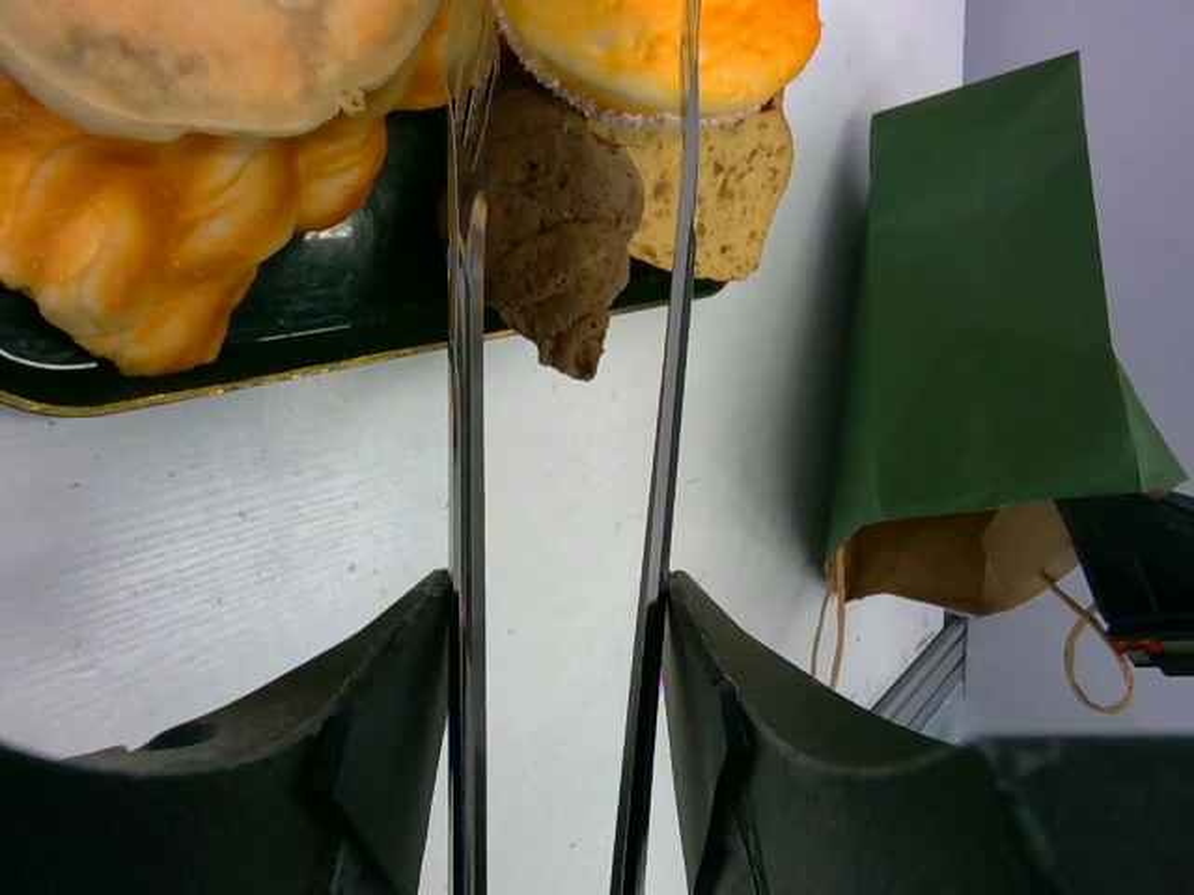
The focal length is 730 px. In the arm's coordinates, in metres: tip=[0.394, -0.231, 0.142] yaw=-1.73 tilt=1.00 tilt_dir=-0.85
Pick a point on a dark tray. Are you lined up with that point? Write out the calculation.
Dark tray: at (355, 293)
Where the gripper would land, going straight down: (299, 486)
Gap right in the picture ≈ 0.020 m
Gap up in the picture ≈ 0.063 m
Picture right, in the arm's axes = (cos(yaw), sin(yaw)) = (cos(-1.73), sin(-1.73)) = (-0.159, -0.987)
Picture up, in the arm's axes = (-sin(yaw), cos(yaw)) = (0.987, -0.159)
Move = gap right × picture right + gap up × picture up = 0.020 × (-0.159, -0.987) + 0.063 × (0.987, -0.159) = (0.059, -0.030) m
New position = tip + move = (0.394, -0.231) + (0.059, -0.030) = (0.453, -0.261) m
Distance to move = √(0.059² + (-0.030)²) = 0.066 m
Lined up (within 0.02 m)? 0.066 ≥ 0.02, so no
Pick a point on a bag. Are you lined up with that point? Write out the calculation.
Bag: at (993, 405)
Where the gripper would land, going straight down: (299, 486)
Gap right in the picture ≈ 0.268 m
Gap up in the picture ≈ 0.023 m
Picture right, in the arm's axes = (cos(yaw), sin(yaw)) = (cos(-1.73), sin(-1.73)) = (-0.159, -0.987)
Picture up, in the arm's axes = (-sin(yaw), cos(yaw)) = (0.987, -0.159)
Move = gap right × picture right + gap up × picture up = 0.268 × (-0.159, -0.987) + 0.023 × (0.987, -0.159) = (-0.020, -0.268) m
New position = tip + move = (0.394, -0.231) + (-0.020, -0.268) = (0.374, -0.499) m
Distance to move = √((-0.020)² + (-0.268)²) = 0.269 m
Lined up (within 0.02 m)? 0.269 ≥ 0.02, so no
